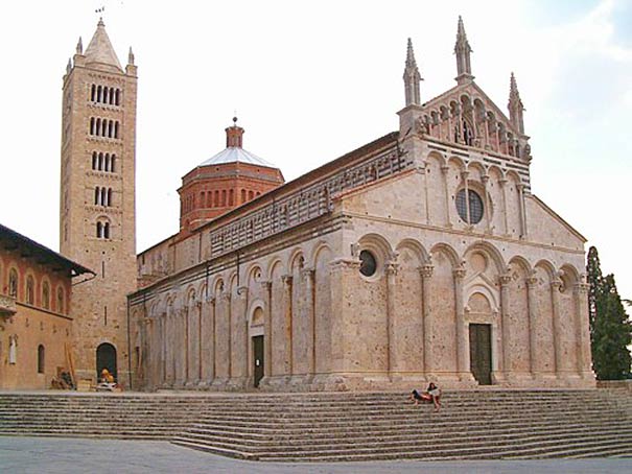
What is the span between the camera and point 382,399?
21750 millimetres

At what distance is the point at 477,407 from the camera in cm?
2281

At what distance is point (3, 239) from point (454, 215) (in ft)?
67.5

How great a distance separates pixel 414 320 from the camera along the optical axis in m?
29.7

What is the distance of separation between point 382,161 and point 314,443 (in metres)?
16.9

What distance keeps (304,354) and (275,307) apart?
3322 mm

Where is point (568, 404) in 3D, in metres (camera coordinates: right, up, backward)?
(8.30, -5.51, -25.19)

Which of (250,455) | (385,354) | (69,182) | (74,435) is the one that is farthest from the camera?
(69,182)

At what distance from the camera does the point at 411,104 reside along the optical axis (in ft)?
102

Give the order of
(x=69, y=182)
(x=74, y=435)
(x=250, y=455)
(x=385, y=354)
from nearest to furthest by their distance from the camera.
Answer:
(x=250, y=455), (x=74, y=435), (x=385, y=354), (x=69, y=182)

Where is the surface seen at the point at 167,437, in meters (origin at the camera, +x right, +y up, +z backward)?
(-4.10, -5.56, -21.20)

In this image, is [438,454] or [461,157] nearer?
[438,454]

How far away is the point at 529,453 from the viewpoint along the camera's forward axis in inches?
773

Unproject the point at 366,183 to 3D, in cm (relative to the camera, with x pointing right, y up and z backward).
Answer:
(208, 223, -3180)

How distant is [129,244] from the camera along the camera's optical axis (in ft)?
163

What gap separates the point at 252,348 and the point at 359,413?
14432mm

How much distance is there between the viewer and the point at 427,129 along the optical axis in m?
31.4

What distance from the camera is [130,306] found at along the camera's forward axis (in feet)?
162

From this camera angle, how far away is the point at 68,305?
46250 millimetres

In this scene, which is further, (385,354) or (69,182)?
(69,182)

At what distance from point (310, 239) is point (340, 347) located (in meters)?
4.62

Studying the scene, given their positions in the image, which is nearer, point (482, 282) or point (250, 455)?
point (250, 455)

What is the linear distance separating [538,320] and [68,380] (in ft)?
82.8
